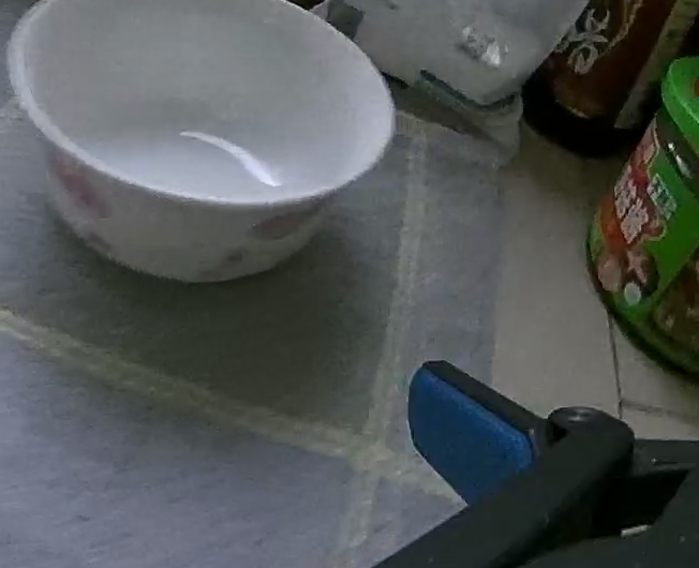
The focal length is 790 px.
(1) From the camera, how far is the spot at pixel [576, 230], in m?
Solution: Roughly 0.314m from the viewpoint.
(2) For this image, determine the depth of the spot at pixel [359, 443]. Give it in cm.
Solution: I'd estimate 21.5cm.
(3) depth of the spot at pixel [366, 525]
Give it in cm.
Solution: I'd estimate 19.9cm.
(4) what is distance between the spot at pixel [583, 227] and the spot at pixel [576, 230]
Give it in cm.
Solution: I get 0.6cm.
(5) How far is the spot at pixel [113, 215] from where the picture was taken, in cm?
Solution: About 19.2cm.
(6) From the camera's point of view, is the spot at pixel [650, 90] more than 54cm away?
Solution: no
